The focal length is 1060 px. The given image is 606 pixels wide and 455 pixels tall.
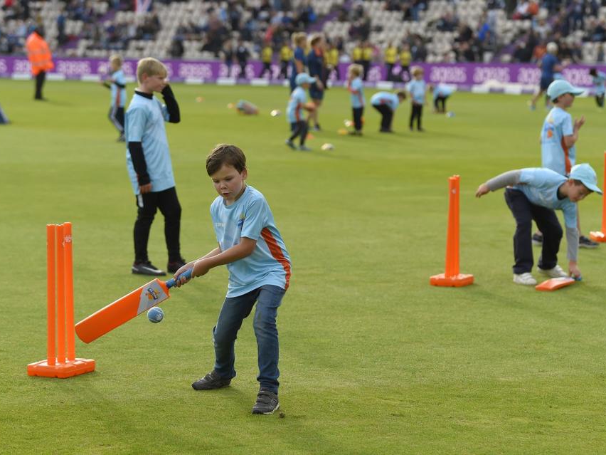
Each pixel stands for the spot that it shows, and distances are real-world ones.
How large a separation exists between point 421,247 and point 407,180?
19.7 feet

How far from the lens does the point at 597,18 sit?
155 ft

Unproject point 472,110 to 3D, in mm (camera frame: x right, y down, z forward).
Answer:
(5402, -3714, 33789)

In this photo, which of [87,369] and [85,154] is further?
[85,154]

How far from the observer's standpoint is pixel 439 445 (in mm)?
5997

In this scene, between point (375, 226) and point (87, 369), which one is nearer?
point (87, 369)

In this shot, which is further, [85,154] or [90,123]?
[90,123]

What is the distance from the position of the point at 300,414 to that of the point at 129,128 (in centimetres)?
474

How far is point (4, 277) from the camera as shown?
1068 centimetres

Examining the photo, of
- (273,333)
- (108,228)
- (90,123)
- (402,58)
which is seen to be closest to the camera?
(273,333)

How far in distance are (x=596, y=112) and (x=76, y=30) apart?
35.0 meters

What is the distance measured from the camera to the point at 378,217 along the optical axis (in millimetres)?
14683

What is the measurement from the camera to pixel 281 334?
862 cm

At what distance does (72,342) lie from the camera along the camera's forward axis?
737 centimetres

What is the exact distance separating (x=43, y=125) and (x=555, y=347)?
2148 centimetres

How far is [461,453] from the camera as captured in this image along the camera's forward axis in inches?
231

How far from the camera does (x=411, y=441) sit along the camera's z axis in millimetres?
6068

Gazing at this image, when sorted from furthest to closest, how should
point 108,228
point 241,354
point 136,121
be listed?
point 108,228 > point 136,121 > point 241,354

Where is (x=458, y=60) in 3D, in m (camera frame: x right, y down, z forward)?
(7.00, -7.53, 47.81)

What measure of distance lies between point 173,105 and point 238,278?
452cm

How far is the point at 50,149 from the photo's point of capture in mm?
22398

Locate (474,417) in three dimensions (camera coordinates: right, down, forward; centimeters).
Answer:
(105, 116, 651)

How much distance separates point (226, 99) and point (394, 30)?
17.0 meters
